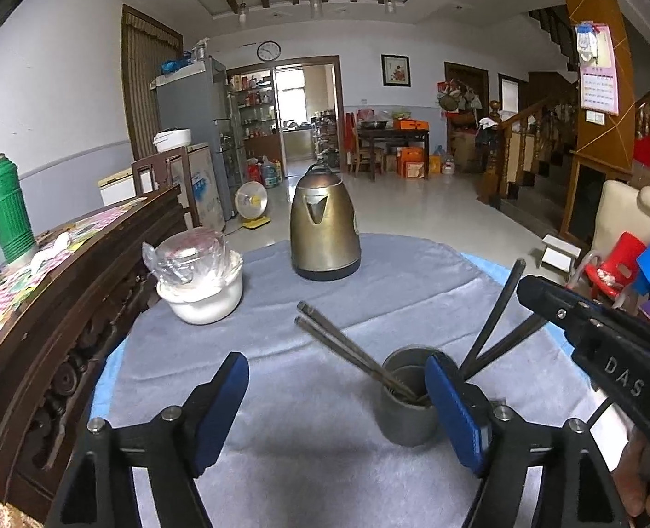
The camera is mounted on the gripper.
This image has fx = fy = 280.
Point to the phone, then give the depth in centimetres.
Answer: I can't spot any phone.
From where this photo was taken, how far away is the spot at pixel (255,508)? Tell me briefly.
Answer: Maybe 21.1 cm.
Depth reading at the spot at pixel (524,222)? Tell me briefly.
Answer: Roughly 219.8 cm from the viewpoint.
